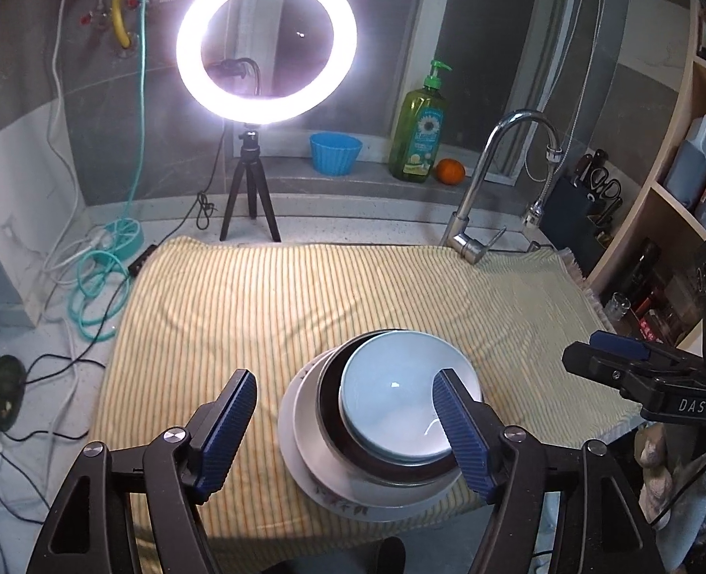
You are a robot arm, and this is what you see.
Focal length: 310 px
Input: Of the white plate located at column 301, row 465 and the striped yellow cloth located at column 252, row 311, which sits deeper in the scene?
Output: striped yellow cloth
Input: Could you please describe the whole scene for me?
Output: A stack of dishes sits on a striped cloth spread over a counter, with black gripper jaws reaching in from the bottom of the view. Behind the cloth are a lit ring light on a tripod, a metal faucet and a window ledge holding a few items. Cables run along the left side, and shelves stand on the right.
Input: Is the point located at column 401, row 400 or the surface at column 170, row 495 the nearer one?
Output: surface at column 170, row 495
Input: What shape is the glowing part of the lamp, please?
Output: A round ring.
Input: How far is the faucet located at column 477, row 180 from where the picture was taken (m)? Digits only.
Output: 0.469
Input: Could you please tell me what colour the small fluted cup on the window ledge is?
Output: The fluted cup is bright blue.
Input: The dark brown bowl located at column 331, row 405 is less than 0.1 metres from camera, true? Write 1 for yes and 0 for no.
Output: 0
